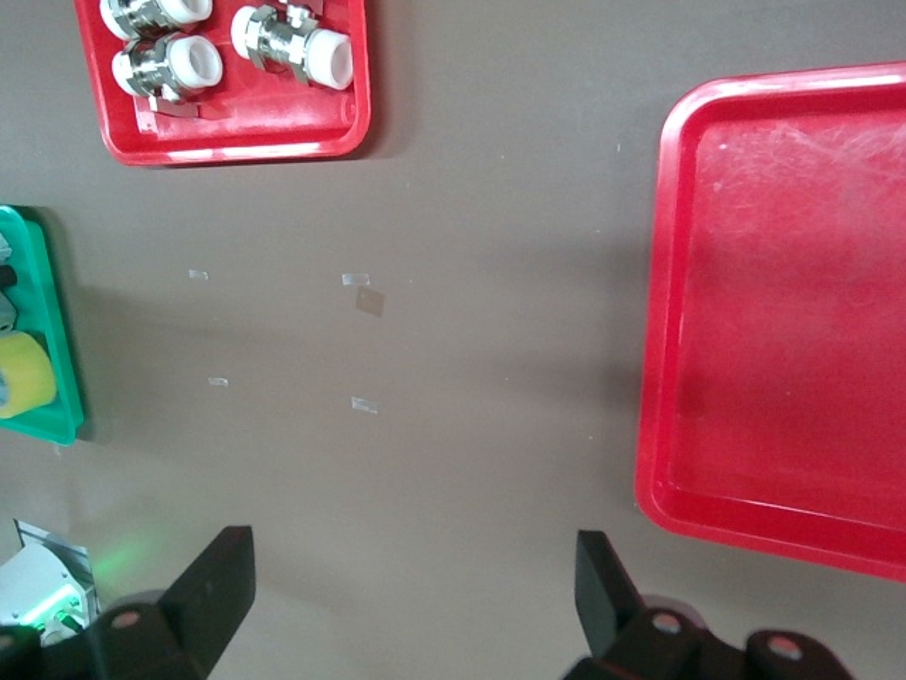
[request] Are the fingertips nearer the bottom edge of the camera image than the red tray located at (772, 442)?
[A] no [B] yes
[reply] [B]
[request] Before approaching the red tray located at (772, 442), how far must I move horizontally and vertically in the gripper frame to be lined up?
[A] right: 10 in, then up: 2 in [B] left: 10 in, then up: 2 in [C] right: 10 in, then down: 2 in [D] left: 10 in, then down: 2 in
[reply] [C]
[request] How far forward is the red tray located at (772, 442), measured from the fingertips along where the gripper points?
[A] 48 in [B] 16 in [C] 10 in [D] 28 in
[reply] [C]
